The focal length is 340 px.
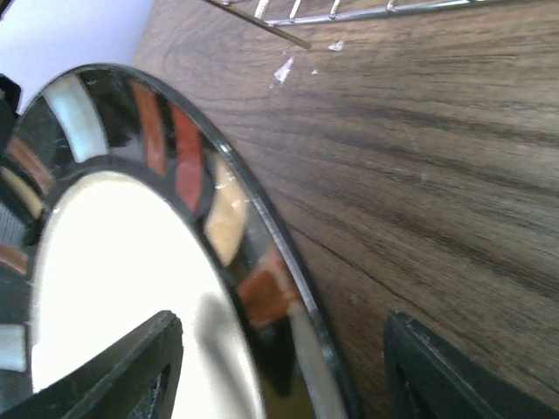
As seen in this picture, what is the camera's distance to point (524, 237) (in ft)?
0.30

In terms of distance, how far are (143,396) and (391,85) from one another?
0.14 meters

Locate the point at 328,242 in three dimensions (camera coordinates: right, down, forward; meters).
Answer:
(0.022, 0.014, 0.144)

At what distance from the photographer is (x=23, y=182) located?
154mm

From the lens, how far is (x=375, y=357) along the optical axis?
11.5 cm

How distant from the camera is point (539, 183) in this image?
9.2cm

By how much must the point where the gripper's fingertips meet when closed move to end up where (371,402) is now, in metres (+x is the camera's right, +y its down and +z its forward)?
(0.030, 0.030, 0.017)

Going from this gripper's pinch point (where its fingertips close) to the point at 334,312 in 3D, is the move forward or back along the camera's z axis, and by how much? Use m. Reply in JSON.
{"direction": "forward", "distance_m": 0.037}

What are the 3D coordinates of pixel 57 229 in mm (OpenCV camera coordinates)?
(-100, 9, 153)

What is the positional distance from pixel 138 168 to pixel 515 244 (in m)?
0.11

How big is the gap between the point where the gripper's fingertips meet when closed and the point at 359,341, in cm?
4.0

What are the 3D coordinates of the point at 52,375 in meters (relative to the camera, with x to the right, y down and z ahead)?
(-0.113, 0.084, 0.169)

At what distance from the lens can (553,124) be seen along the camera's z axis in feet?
0.30

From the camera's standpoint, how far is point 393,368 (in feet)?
0.29

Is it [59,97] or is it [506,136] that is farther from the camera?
[59,97]

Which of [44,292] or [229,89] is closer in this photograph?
[44,292]

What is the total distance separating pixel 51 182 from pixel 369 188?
0.13m

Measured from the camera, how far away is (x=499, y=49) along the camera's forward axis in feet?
0.36

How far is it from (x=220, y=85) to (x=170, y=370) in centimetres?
23.5

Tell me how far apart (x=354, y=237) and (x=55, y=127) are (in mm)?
124

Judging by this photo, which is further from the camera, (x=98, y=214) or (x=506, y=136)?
(x=98, y=214)

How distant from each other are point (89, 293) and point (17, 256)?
4.7 cm

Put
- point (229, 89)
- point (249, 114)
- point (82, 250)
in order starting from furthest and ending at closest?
point (229, 89) → point (249, 114) → point (82, 250)

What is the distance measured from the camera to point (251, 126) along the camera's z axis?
0.717 feet

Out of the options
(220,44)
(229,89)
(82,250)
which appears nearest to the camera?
(82,250)

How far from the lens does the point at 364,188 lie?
13.7 cm

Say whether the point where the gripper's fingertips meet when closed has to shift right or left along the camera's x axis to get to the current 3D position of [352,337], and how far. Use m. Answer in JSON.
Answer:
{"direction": "right", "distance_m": 0.026}
